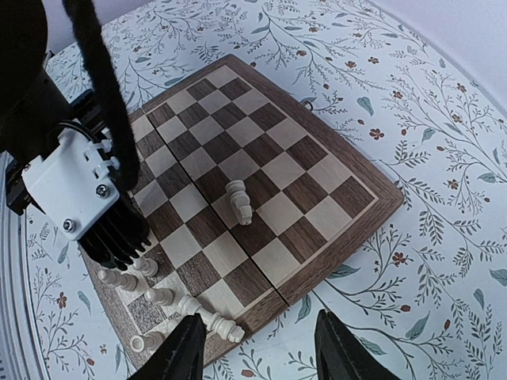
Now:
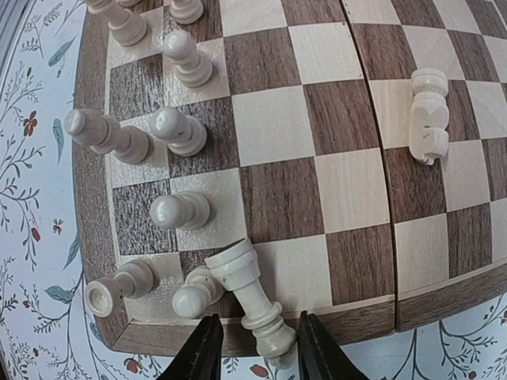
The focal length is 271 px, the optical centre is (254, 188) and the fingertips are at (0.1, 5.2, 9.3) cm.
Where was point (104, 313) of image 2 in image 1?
[140, 349]
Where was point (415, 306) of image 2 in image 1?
[289, 287]
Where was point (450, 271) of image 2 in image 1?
[299, 261]
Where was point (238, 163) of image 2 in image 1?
[174, 268]
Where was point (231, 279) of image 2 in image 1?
[188, 311]
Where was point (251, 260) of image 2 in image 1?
[193, 300]
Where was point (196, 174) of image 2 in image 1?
[160, 281]
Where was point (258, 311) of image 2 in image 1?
[208, 319]
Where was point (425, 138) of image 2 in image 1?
[241, 214]
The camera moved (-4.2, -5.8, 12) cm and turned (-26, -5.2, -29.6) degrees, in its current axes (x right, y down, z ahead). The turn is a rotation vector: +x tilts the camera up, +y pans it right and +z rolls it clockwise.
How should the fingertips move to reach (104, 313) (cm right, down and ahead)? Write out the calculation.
Match in image 1: (140, 349)
Lens distortion: large, but it has little effect on this depth
Without the rotation = (140, 349) rotated by (26, 5.2, 29.6) degrees = (150, 154)
Parallax in y = 154 - 313 = -159 px
Pixels from centre = 154 - 188 = -34 px
Depth = (focal length * move down - pixels from centre * move ahead) / parallax = (271 * (-5.8) - (-34) * 12) / (-159) = (-1571.8 - (-408)) / (-159) = -1163.8 / (-159) = 7.3 cm
Right of the camera: about -4.9 cm
Down from the camera: about 4.1 cm
From the fingertips = (right, down, depth) - fingertips = (-4.9, 4.1, 7.3) - (0.1, 5.2, 9.3) = (-5.0, -1.1, -2.0) cm
Between the fingers? no
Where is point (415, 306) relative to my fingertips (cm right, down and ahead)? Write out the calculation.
Match in image 1: (289, 287)
Lens distortion: too large to triangulate
Depth: about 9.6 cm
Right of the camera: about 7.0 cm
Down from the camera: about 5.2 cm
From the fingertips = (right, down, depth) - fingertips = (7.0, 5.2, 9.6) - (0.1, 5.2, 9.3) = (6.9, 0.0, 0.3) cm
Between the fingers? no
